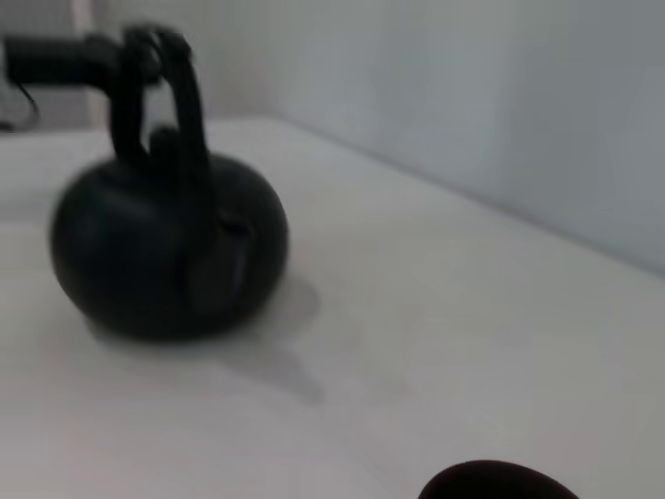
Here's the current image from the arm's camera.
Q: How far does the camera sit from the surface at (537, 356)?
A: 35.3 cm
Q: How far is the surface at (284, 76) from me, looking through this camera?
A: 81.3 cm
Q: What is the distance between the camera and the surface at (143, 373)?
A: 32.7 cm
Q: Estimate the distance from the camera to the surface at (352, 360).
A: 34.2 cm
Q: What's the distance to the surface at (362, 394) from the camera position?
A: 31.6 cm
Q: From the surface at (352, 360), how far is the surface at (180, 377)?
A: 9.1 cm
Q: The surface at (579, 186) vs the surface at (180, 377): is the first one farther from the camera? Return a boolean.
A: True
